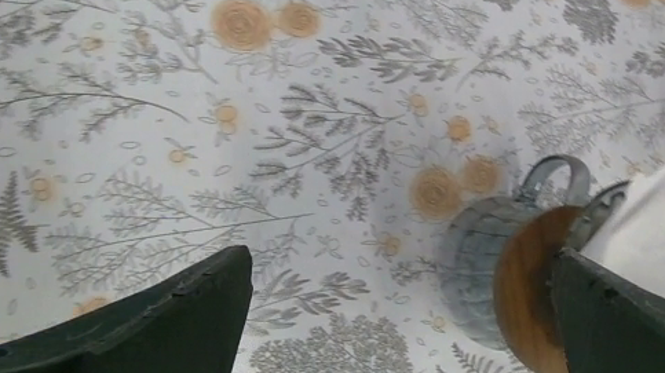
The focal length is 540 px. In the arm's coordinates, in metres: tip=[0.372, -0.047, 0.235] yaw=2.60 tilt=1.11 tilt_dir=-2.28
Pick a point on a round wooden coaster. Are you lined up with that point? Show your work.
Round wooden coaster: at (523, 310)
Where the gripper would land if it went straight down: (292, 286)
Gap right in the picture ≈ 0.110 m
Gap up in the picture ≈ -0.013 m
Picture right, in the arm's axes = (cos(yaw), sin(yaw)) = (cos(2.60), sin(2.60)) = (-0.857, 0.516)
Picture up, in the arm's axes = (-sin(yaw), cos(yaw)) = (-0.516, -0.857)
Move = gap right * picture right + gap up * picture up = 0.110 * (-0.857, 0.516) + (-0.013) * (-0.516, -0.857) = (-0.088, 0.068) m
New position = tip + move = (0.372, -0.047) + (-0.088, 0.068) = (0.284, 0.021) m
Length of the move = sqrt((-0.088)^2 + 0.068^2) = 0.111 m
Lined up (within 0.02 m)? 0.111 >= 0.02, so no
